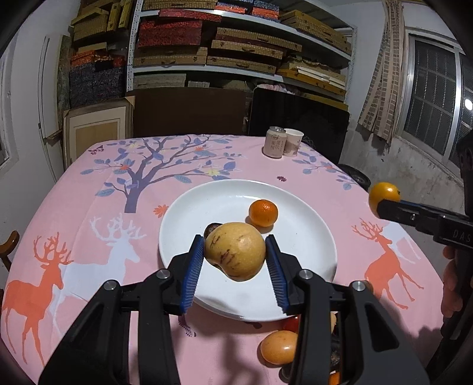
Is the small orange at (263, 211) thinner than 32 millimetres in width? (Y/N)
N.

In camera-relative terms, what left/right, up/down and forward/back movement carries the white plate at (299, 230) to the position of the small orange at (263, 211)? Answer in millimetres. Use signs: + is right and up and forward.
-69, 36, -25

